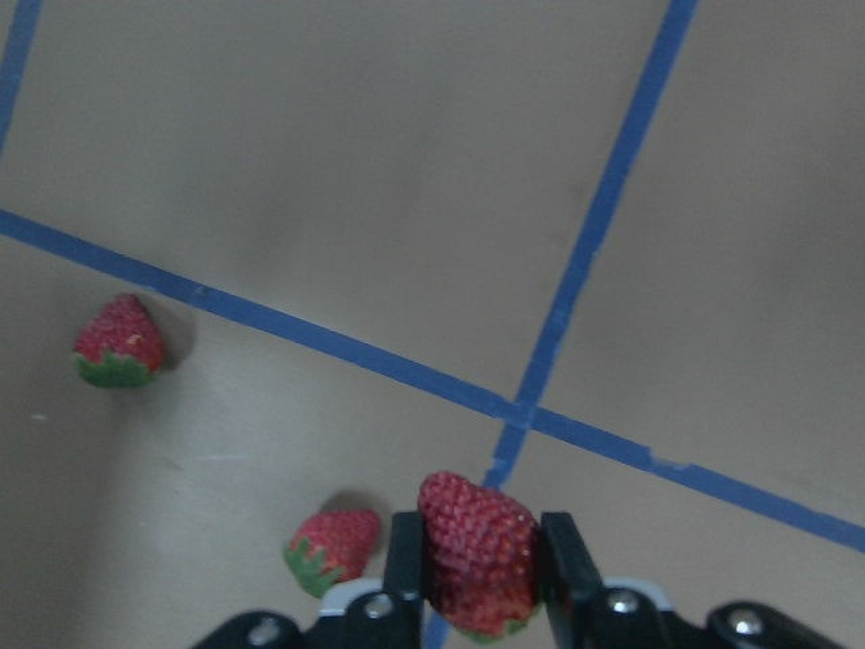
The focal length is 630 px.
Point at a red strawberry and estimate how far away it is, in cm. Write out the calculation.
Pixel: (481, 534)
Edge pixels: (432, 560), (535, 548)
Span in the image = √((535 - 432)² + (560 - 548)²) = 104 px
Real span ≈ 2.3 cm
Distance = focal length · real span / span in the image = 630 · 2.3 / 104 = 13.9 cm
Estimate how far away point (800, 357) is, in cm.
24.5
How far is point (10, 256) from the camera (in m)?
0.256
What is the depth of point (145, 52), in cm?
24.4
